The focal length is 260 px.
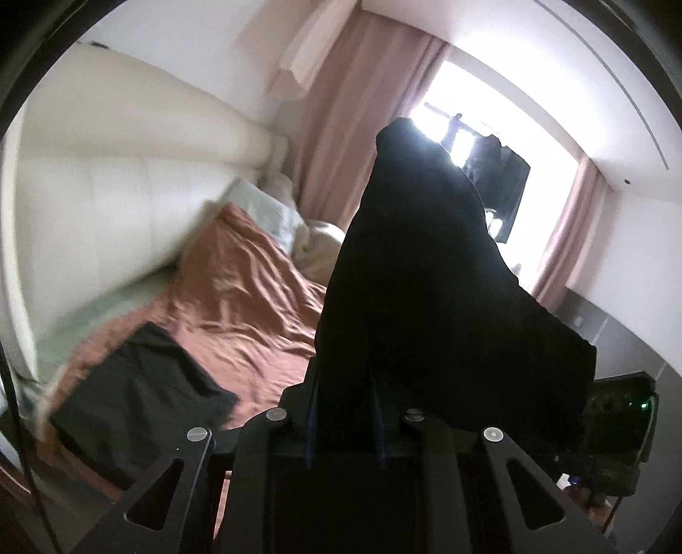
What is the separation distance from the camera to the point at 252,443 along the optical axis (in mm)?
64

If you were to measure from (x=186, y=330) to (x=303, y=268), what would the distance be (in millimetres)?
671

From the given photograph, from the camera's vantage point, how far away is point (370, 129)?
1.407 meters

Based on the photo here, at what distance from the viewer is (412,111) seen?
1.356 meters

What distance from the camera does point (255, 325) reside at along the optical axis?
0.784 meters

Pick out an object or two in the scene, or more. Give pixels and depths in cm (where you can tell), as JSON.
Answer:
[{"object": "cream headboard", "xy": [98, 204]}, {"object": "black garment", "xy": [426, 277], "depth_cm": 12.6}, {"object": "bed", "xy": [238, 298], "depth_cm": 78.9}, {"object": "window", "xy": [490, 111]}]

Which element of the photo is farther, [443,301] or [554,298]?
[554,298]

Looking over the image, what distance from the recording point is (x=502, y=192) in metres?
1.849

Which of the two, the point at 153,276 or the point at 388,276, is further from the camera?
the point at 153,276

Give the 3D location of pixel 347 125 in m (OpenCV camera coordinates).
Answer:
(0.039, -1.075, 1.398)

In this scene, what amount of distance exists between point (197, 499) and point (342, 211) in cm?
169.9

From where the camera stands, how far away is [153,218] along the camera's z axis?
1.966 feet

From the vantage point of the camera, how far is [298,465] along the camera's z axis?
0.203 ft

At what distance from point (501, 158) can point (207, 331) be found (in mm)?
2462

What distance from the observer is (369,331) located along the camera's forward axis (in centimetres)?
11.2

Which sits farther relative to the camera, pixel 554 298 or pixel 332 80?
pixel 554 298

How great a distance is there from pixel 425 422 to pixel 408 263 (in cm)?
7.7

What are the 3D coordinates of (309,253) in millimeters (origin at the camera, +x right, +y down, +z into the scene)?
(-151, -201, 1229)
